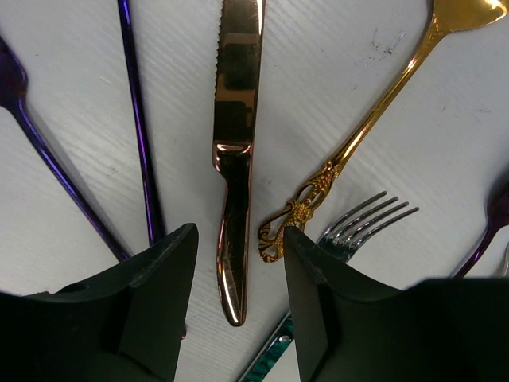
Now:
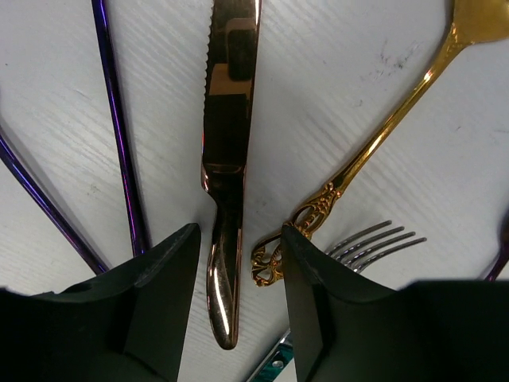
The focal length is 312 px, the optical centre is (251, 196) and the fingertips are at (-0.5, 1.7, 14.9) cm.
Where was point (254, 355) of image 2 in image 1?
[262, 332]
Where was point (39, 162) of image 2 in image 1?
[63, 146]
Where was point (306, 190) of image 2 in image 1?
[308, 169]
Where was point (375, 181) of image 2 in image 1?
[371, 160]
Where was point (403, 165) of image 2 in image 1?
[395, 143]
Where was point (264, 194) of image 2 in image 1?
[269, 174]
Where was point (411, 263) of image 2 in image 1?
[407, 236]
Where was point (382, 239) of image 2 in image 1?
[380, 211]
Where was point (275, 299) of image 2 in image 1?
[281, 276]
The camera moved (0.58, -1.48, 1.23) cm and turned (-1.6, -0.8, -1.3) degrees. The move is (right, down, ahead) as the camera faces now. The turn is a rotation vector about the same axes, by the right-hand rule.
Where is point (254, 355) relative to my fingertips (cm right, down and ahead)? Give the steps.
Same point in image 1: (262, 332)
Lens distortion: small
Corrected for the turn = (262, 332) rotated by (1.6, 0.8, 1.3) degrees = (263, 322)
Shift in y = 322 - 355 = -33 px
Pixels from centre = 322 - 196 = 126 px
Depth = (focal length × move down - pixels from centre × move ahead) / shift = (312 × (-1.48) - 126 × 1.23) / (-33) = (-461.76 - 154.98) / (-33) = -616.74 / (-33) = 18.7 cm
Right of the camera = (x - centre x) × depth / focal length = (254 - 251) × 18.7 / 312 = 0.2 cm
Down from the camera = (y - centre y) × depth / focal length = (355 - 196) × 18.7 / 312 = 9.5 cm
From the fingertips = (right, down, depth) - fingertips = (0.2, 9.5, 18.7) - (-0.5, 1.7, 14.9) = (0.7, 7.8, 3.8) cm
Between the fingers? no
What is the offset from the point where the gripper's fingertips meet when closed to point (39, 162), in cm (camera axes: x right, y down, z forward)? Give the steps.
Same point in image 1: (63, 146)
Lens distortion: small
Corrected for the turn = (63, 146) rotated by (1.6, 0.8, 1.3) degrees = (69, 133)
Shift in x = 69 - 39 = 30 px
Pixels from centre = 69 - 251 = -182 px
Depth = (focal length × move right - pixels from centre × move ahead) / shift = (312 × 0.58 - (-182) × 1.23) / 30 = (180.96 - (-223.86)) / 30 = 404.82 / 30 = 13.5 cm
Right of the camera = (x - centre x) × depth / focal length = (39 - 251) × 13.5 / 312 = -9.2 cm
Down from the camera = (y - centre y) × depth / focal length = (162 - 196) × 13.5 / 312 = -1.5 cm
From the fingertips = (right, down, depth) - fingertips = (-9.2, -1.5, 13.5) - (-0.5, 1.7, 14.9) = (-8.7, -3.2, -1.4) cm
Between the fingers? no
